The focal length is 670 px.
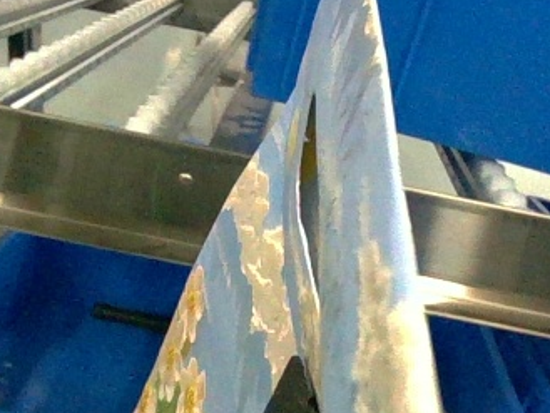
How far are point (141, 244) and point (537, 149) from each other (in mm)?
367

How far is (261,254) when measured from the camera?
5.35 inches

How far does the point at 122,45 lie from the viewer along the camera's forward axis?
3.125ft

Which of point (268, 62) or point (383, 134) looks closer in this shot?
point (383, 134)

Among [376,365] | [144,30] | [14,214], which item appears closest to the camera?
[376,365]

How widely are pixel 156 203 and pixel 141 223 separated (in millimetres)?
23

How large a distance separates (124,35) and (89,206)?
531 mm

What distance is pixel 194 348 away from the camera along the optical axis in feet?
0.52

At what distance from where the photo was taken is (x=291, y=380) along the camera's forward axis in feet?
0.29

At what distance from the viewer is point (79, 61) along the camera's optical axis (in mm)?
806

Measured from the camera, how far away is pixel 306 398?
0.08m

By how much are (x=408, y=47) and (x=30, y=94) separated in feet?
1.24

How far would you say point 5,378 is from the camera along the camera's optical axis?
1002mm

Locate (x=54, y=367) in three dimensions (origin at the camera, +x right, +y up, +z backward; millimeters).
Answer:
(-350, -256, -1047)

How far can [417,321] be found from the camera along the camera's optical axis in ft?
0.24

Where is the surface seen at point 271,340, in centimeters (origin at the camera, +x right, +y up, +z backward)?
(-0.1, -2.5, -12.2)

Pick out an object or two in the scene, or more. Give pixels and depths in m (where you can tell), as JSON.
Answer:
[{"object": "floral bag", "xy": [278, 311], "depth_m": 0.123}, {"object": "big blue bin", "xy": [512, 59]}]
